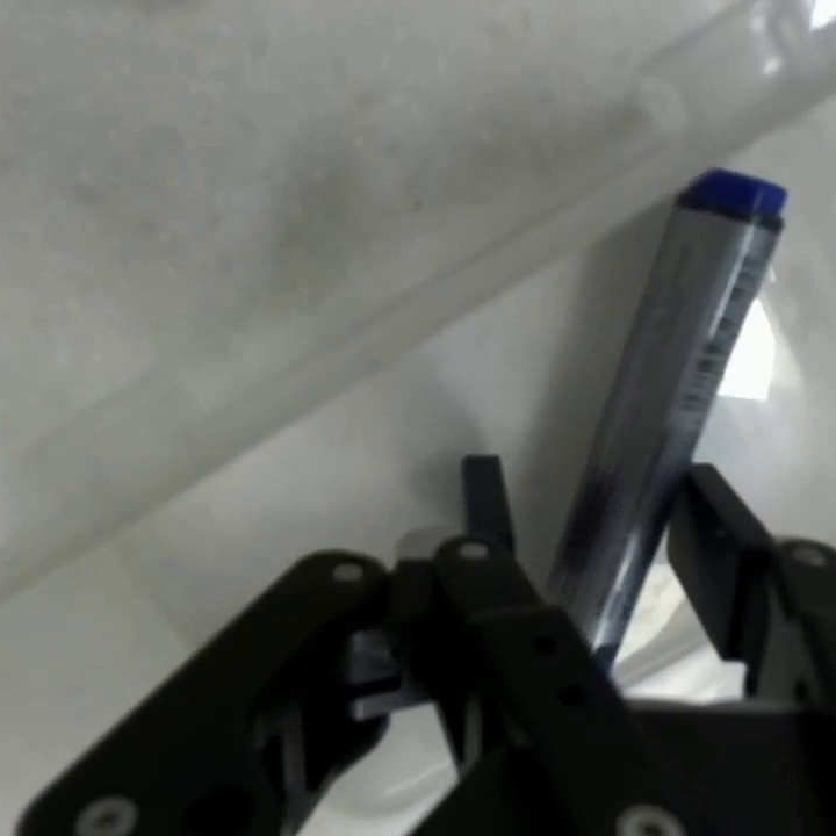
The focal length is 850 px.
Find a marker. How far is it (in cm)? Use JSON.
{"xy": [723, 224], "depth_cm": 14.1}
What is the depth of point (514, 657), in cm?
9.4
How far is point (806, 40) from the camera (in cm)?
15.5
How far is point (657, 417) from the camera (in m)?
0.15
